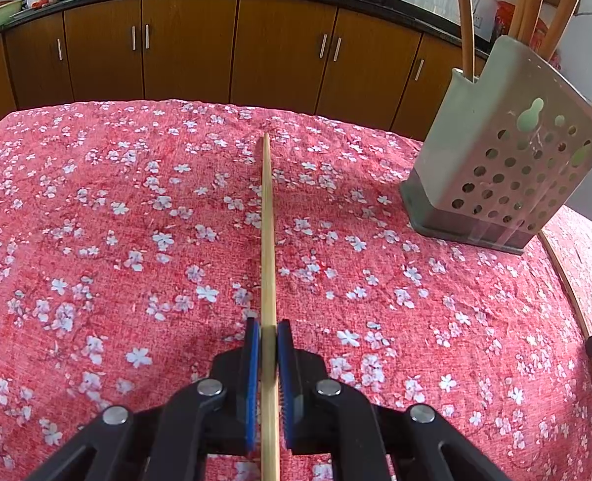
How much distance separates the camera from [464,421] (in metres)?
0.11

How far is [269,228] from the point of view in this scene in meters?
0.16

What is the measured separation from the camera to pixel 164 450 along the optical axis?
0.05 meters

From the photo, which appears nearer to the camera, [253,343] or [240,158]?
[253,343]

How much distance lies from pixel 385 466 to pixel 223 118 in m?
0.26

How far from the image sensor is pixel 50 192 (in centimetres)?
15.5

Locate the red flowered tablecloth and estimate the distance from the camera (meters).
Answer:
[69,255], 0.130 meters

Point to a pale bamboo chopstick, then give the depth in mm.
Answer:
(266, 229), 163 mm

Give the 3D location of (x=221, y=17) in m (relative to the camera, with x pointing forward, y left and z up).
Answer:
(0.904, 0.259, 0.860)

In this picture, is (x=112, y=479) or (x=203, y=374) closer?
(x=112, y=479)

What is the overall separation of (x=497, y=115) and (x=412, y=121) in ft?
4.53

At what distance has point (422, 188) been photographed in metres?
0.20

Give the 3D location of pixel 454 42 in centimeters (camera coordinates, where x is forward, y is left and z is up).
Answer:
(100.5, -72.7, 88.1)

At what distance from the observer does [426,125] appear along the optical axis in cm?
133.8

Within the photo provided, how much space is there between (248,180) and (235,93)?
115.5cm

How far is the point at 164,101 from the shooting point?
26.0 cm

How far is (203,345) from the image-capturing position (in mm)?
119

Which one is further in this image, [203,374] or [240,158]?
[240,158]

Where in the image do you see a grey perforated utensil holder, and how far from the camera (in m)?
[510,165], 0.153 m

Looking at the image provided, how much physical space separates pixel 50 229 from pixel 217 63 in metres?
1.17
